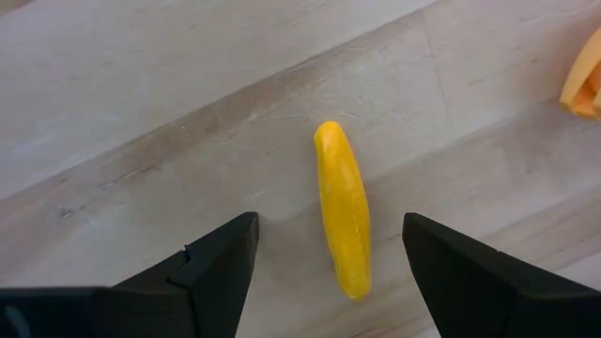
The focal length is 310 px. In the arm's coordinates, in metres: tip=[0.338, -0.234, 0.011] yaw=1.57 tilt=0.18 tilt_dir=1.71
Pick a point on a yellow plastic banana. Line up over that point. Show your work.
Yellow plastic banana: at (345, 210)
Where the gripper would land: (331, 224)
Error right in the picture: about 0.003 m
Error up in the picture: about 0.008 m
Picture right, in the arm's axes = (cos(yaw), sin(yaw)) = (cos(1.57), sin(1.57)) = (0.001, 1.000)
Picture up, in the arm's axes = (-sin(yaw), cos(yaw)) = (-1.000, 0.001)
Move = error right * picture right + error up * picture up = 0.003 * (0.001, 1.000) + 0.008 * (-1.000, 0.001) = (-0.008, 0.003) m
New position = tip + move = (0.338, -0.234) + (-0.008, 0.003) = (0.330, -0.231) m
Distance to move = sqrt((-0.008)^2 + 0.003^2) = 0.009 m
Lined up before moving (within 0.02 m)? 0.009 < 0.02, so yes
